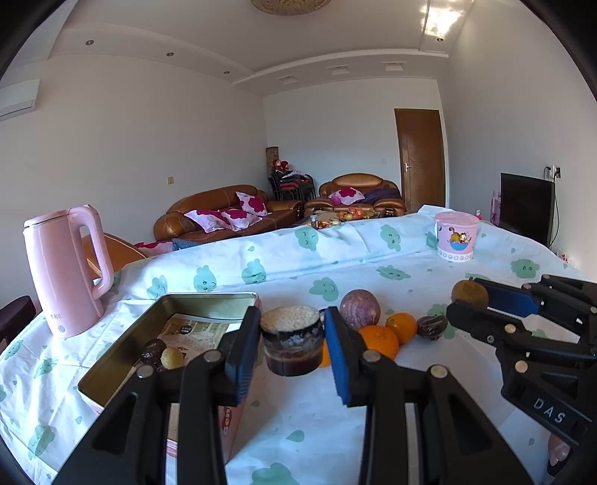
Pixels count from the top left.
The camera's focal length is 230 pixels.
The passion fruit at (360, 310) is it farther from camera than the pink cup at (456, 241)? No.
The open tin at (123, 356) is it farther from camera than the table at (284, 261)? No.
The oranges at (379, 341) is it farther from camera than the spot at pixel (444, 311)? No.
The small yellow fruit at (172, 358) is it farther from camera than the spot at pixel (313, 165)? No.
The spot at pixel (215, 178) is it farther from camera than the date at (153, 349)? Yes.
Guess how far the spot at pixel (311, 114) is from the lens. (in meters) 3.819m.
